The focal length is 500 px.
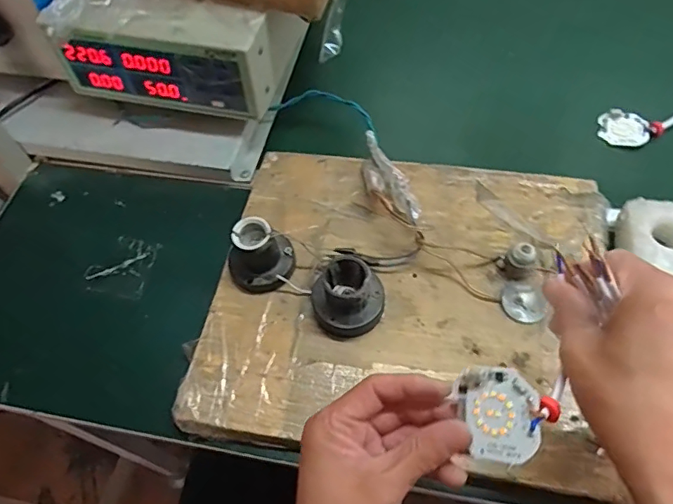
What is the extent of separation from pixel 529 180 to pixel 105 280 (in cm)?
41.0

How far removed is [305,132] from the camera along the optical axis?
64.4cm

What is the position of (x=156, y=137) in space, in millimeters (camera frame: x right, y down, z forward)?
(-191, -121, 531)

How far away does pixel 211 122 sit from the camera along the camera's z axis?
527 millimetres

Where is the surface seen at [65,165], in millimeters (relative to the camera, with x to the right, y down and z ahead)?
(-291, -93, 539)

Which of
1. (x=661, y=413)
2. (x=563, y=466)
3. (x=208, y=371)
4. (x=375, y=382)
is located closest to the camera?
(x=661, y=413)

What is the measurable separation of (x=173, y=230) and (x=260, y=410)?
8.08 inches

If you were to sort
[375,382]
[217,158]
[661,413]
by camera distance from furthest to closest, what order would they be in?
[217,158], [375,382], [661,413]

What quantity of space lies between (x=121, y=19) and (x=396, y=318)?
0.364m

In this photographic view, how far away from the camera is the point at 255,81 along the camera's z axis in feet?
1.560

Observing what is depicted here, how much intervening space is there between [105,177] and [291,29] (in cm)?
25.5

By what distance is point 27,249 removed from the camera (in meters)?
0.492

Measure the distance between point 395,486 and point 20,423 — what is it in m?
1.204

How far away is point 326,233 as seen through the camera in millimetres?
463

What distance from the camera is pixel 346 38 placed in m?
0.791

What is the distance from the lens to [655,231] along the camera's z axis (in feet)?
1.396

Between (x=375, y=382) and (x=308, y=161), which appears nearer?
(x=375, y=382)

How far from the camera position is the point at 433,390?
0.946 feet

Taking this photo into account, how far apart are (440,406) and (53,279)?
37.9cm

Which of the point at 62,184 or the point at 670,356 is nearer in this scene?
the point at 670,356

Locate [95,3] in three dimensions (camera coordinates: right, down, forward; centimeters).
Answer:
(-22.3, -23.0, 46.5)

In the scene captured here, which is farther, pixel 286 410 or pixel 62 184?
pixel 62 184

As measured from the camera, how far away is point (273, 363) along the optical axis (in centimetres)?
39.9
